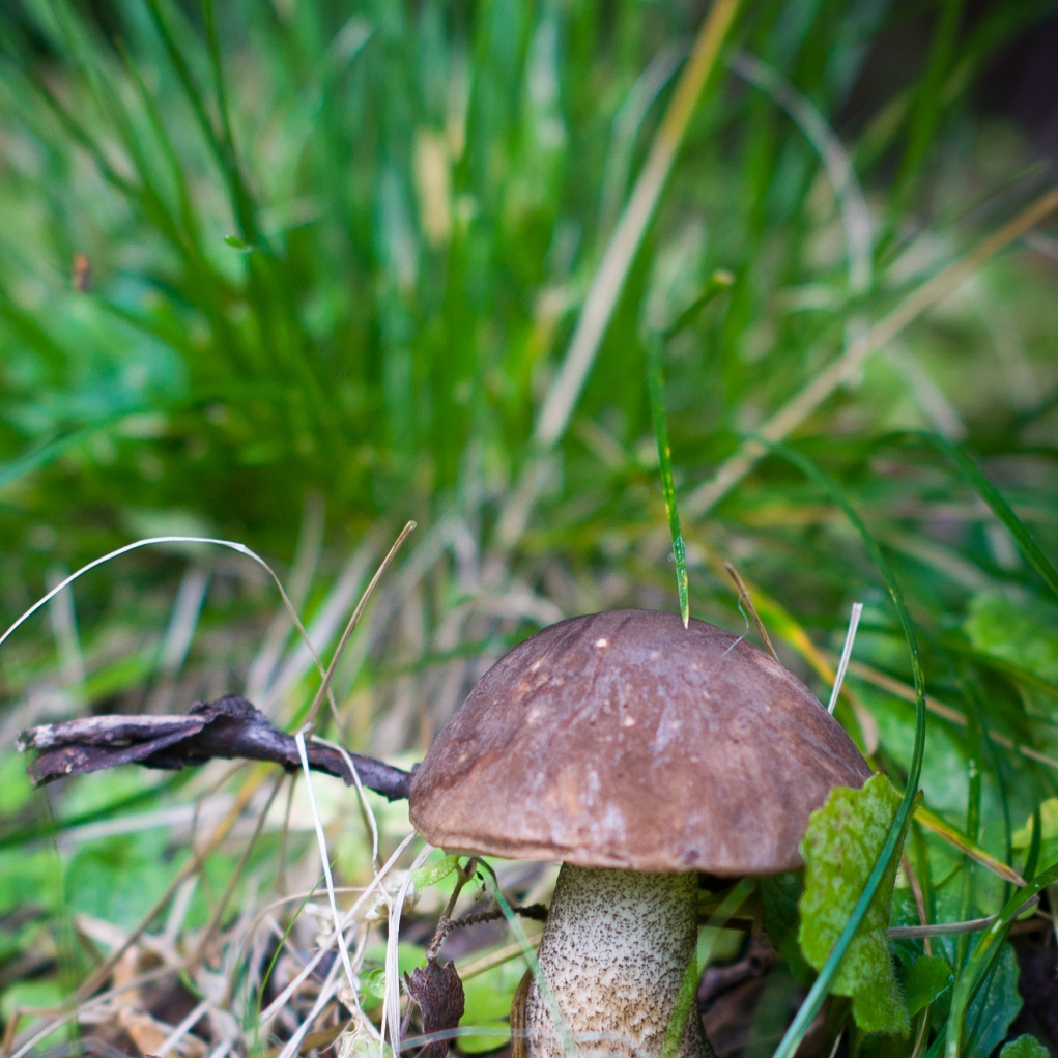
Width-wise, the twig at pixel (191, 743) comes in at 0.011 metres.
